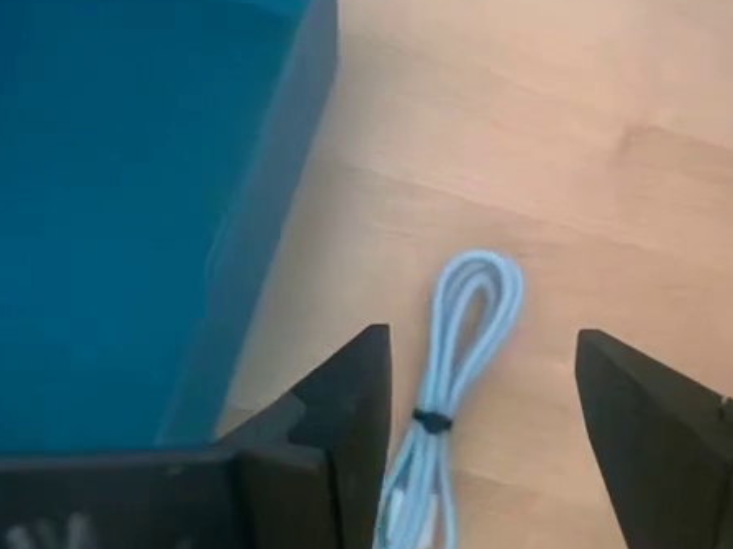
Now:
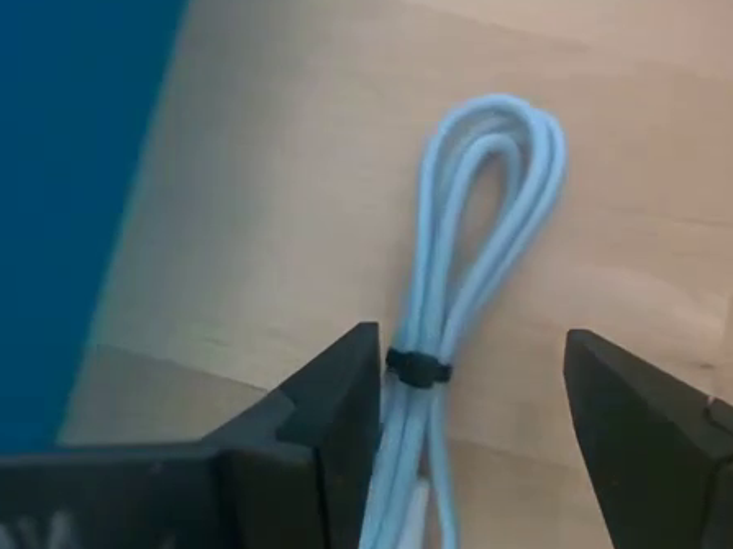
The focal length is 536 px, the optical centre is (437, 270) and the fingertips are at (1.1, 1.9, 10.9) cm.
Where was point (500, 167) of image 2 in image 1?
[484, 297]
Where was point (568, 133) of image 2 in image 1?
[526, 277]
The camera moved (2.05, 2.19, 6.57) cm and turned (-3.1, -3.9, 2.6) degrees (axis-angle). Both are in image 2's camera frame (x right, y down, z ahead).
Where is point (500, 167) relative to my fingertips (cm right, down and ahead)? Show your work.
Same point in image 1: (484, 297)
Lens distortion: small
With the camera's turn undone = (484, 297) rotated by (3.1, 3.9, -2.6) degrees = (521, 265)
Parallax in y = 265 - 167 = 98 px
Pixels from centre = 265 - 270 = -5 px
Depth = (focal length * move down - pixels from centre * move ahead) / parallax = (536 * 2.19 - (-5) * 6.57) / 98 = (1173.84 - (-32.85)) / 98 = 1206.69 / 98 = 12.3 cm
Right of the camera = (x - centre x) * depth / focal length = (500 - 437) * 12.3 / 536 = 1.4 cm
Down from the camera = (y - centre y) * depth / focal length = (167 - 270) * 12.3 / 536 = -2.4 cm
Offset = (right, down, depth) - fingertips = (1.4, -2.4, 12.3) - (1.1, 1.9, 10.9) = (0.3, -4.3, 1.4) cm
Would the fingertips close on that exact spot? no
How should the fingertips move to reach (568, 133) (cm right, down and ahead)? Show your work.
Same point in image 1: (526, 277)
Lens distortion: small
With the camera's turn undone = (526, 277) rotated by (3.1, 3.9, -2.6) degrees = (564, 243)
Parallax in y = 243 - 133 = 110 px
Pixels from centre = 243 - 270 = -27 px
Depth = (focal length * move down - pixels from centre * move ahead) / parallax = (536 * 2.19 - (-27) * 6.57) / 110 = (1173.84 - (-177.39)) / 110 = 1351.23 / 110 = 12.3 cm
Right of the camera = (x - centre x) * depth / focal length = (568 - 437) * 12.3 / 536 = 3.0 cm
Down from the camera = (y - centre y) * depth / focal length = (133 - 270) * 12.3 / 536 = -3.1 cm
Offset = (right, down, depth) - fingertips = (3.0, -3.1, 12.3) - (1.1, 1.9, 10.9) = (1.9, -5.0, 1.4) cm
Would the fingertips close on that exact spot? no
